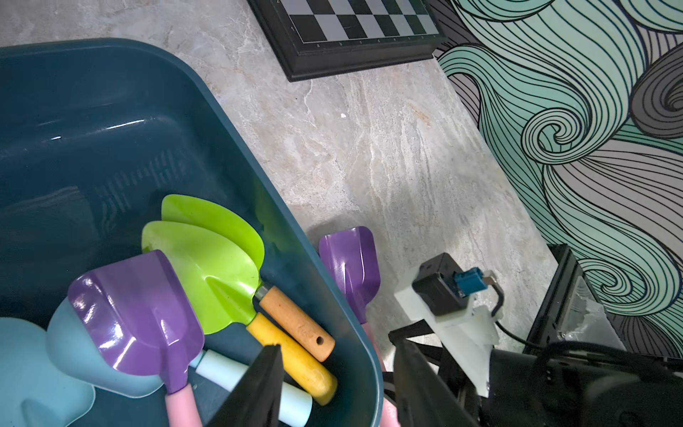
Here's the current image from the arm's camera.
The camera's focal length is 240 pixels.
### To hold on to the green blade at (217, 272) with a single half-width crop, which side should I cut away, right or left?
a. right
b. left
a

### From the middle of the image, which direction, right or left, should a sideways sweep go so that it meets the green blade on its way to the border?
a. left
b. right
a

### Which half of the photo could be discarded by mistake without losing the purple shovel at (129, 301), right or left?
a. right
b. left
a

